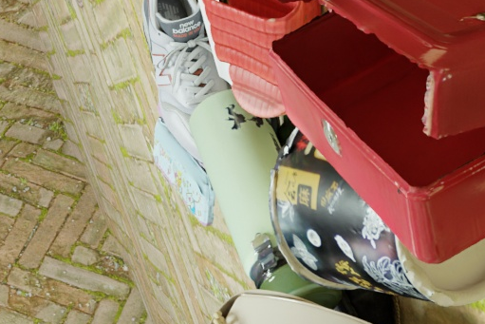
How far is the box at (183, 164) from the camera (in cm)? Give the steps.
Edges: (154, 131), (213, 215)
Real size across the line of sight ≈ 13.3 cm
Apparent size = sqrt((213 - 154)^2 + (215 - 131)^2) = 103 px
Focal length ≈ 870 px
Depth = focal length * real size / apparent size = 870 * 13.3 / 103 = 112.3 cm
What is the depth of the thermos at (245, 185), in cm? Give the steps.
Edges: (223, 90), (310, 301)
Real size across the line of sight ≈ 20.7 cm
Apparent size = sqrt((310 - 223)^2 + (301 - 90)^2) = 228 px
Depth = focal length * real size / apparent size = 870 * 20.7 / 228 = 79.0 cm
